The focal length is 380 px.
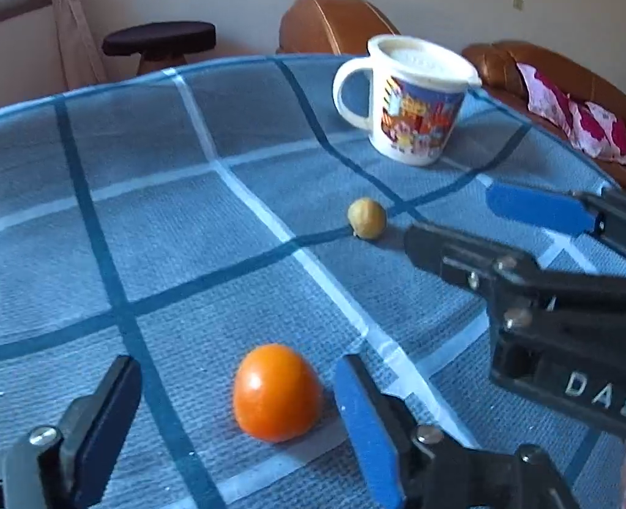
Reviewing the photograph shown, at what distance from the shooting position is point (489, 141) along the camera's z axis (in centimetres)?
34.0

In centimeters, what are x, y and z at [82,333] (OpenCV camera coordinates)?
(-11.3, 4.0, 15.7)

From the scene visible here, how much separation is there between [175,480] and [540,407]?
18.6 centimetres

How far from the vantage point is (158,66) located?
64.30 inches

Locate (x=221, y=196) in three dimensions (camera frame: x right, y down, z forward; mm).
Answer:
(-62, -40, 251)

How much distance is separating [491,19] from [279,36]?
5.035 feet

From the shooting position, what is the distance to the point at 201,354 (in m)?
0.163

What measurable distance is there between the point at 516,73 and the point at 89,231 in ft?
8.132

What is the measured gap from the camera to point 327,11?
1.103 meters

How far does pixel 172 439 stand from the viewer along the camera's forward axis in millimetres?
130

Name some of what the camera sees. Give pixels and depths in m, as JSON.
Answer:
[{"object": "orange fruit", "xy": [276, 392], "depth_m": 0.125}, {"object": "small fruit", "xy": [367, 218], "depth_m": 0.232}]

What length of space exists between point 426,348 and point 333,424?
6.3 centimetres

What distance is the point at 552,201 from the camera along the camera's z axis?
14.3 centimetres

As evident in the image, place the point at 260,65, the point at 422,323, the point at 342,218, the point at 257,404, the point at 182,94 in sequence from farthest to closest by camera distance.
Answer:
the point at 260,65, the point at 182,94, the point at 342,218, the point at 422,323, the point at 257,404

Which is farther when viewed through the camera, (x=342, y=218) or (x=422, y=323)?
(x=342, y=218)

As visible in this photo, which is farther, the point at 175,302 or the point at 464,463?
the point at 175,302

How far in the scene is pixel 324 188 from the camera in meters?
0.280

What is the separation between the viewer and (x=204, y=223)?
0.748 feet
